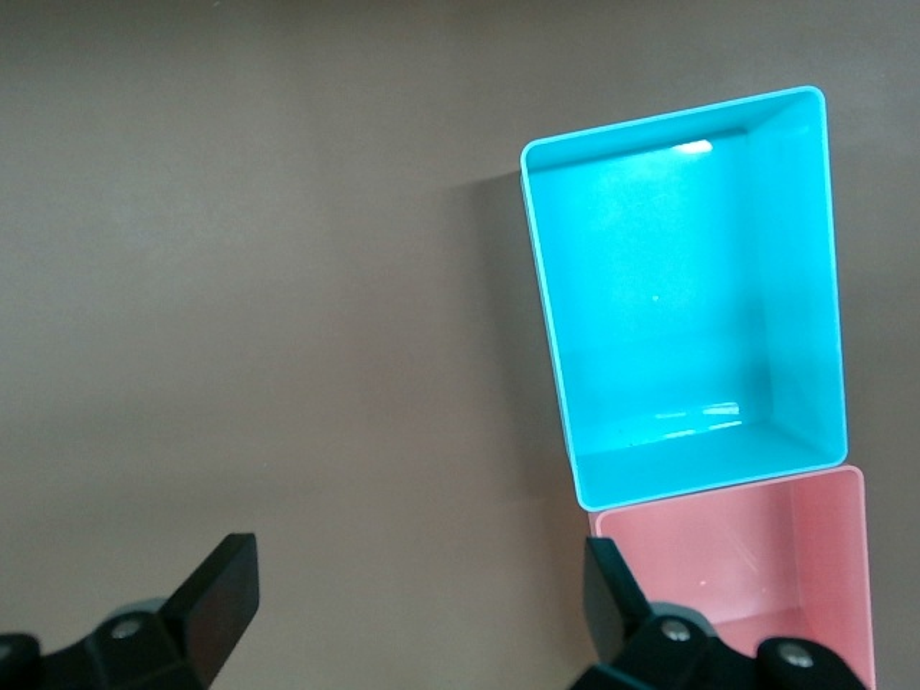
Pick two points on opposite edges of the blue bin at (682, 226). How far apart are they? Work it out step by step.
Physical size: about 31.9 cm
Edges: (668, 114), (730, 483)
Size in the image = sqrt((730 - 668)^2 + (483 - 114)^2) = 374 px
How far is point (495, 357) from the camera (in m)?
0.568
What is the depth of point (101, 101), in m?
0.523
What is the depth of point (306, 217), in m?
0.543
